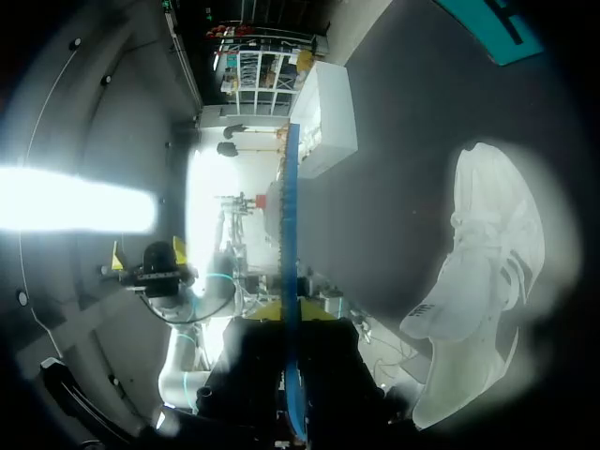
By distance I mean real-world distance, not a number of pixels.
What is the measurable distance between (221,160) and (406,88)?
4927mm

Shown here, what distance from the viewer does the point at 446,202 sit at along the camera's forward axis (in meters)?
0.212

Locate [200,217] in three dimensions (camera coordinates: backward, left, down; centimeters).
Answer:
(-437.5, 225.0, -22.6)

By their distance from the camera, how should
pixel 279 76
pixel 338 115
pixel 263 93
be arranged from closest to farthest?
pixel 338 115
pixel 279 76
pixel 263 93

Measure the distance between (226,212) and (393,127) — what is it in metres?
1.601

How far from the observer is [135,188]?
2.728 meters

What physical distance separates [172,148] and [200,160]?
808mm

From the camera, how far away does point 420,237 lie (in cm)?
26.7

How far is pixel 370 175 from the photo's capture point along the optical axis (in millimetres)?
405

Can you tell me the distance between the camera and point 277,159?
474.5 centimetres

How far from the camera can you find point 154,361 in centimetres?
255.3

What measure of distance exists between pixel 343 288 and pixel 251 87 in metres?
4.245

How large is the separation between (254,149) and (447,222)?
498.5 centimetres

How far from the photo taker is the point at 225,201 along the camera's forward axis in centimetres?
167.7

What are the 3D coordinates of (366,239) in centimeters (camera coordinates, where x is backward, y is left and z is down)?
(-43.4, -16.5, 2.8)

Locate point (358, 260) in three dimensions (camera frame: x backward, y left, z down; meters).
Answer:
(-0.470, -0.160, 0.081)

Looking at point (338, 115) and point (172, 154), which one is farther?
point (172, 154)

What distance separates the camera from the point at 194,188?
4377 mm

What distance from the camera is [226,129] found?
4435 millimetres

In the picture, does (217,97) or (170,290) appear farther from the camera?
(217,97)

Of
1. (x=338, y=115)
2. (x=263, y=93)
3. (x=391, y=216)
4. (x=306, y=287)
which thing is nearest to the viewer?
(x=391, y=216)

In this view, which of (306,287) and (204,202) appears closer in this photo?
(306,287)

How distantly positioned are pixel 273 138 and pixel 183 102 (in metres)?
2.561
